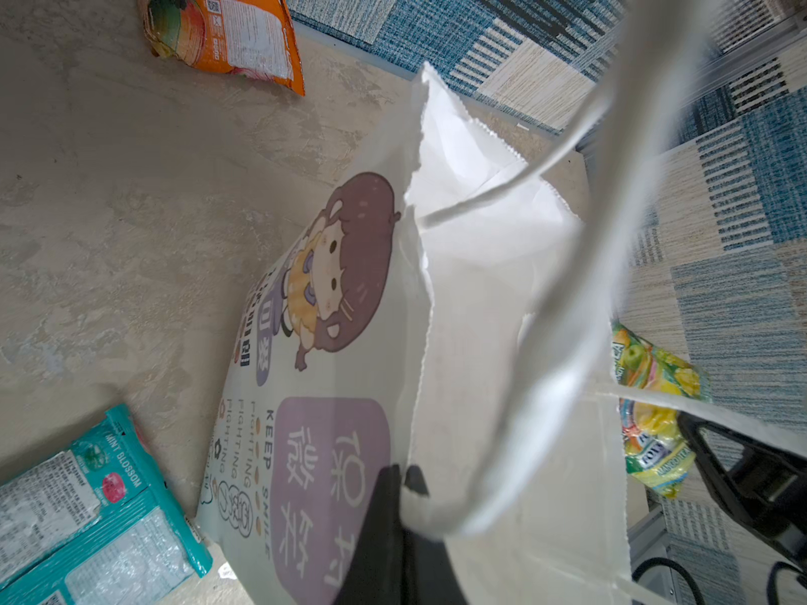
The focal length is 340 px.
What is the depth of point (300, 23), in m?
0.441
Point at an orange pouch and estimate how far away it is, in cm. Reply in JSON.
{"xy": [225, 36], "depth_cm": 33.3}
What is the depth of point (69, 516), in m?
0.225
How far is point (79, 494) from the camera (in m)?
0.230
